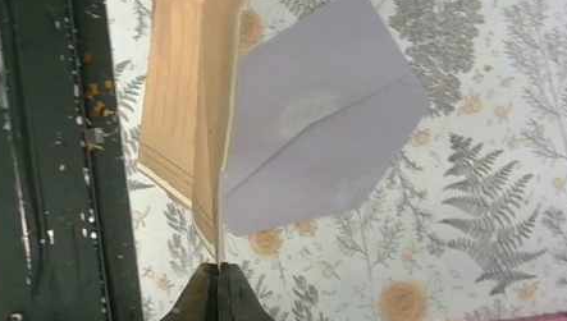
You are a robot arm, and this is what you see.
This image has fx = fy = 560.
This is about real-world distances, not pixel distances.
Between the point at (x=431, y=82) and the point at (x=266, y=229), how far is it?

20.3 centimetres

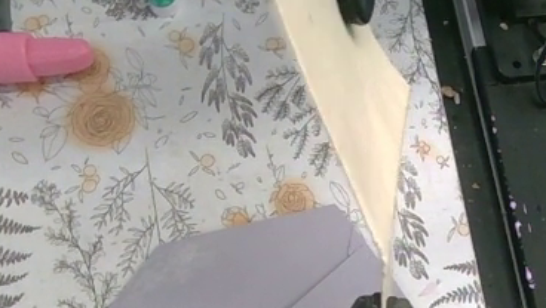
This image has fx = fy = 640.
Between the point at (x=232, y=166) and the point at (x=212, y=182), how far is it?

1.7 centimetres

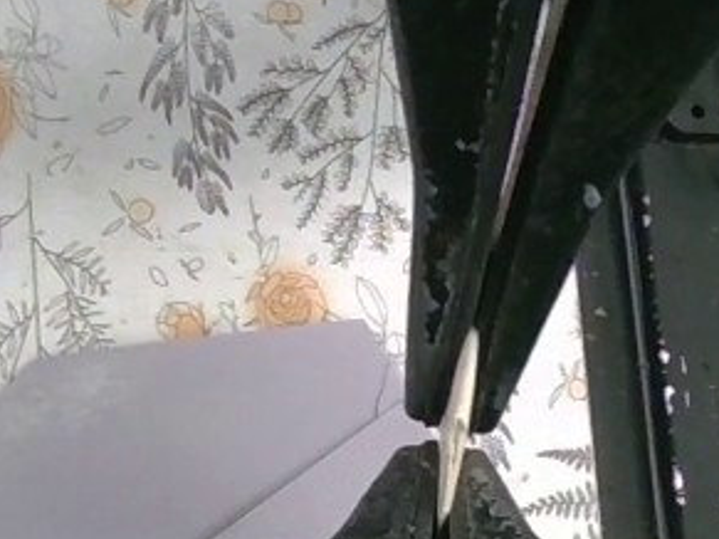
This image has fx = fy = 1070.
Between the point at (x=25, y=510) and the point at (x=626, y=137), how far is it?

31.1 centimetres

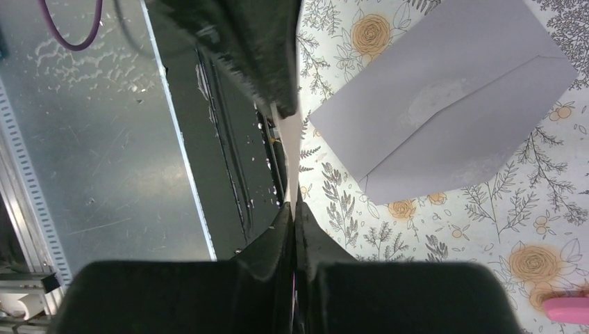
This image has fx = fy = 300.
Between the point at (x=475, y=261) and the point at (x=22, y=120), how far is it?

72.4 centimetres

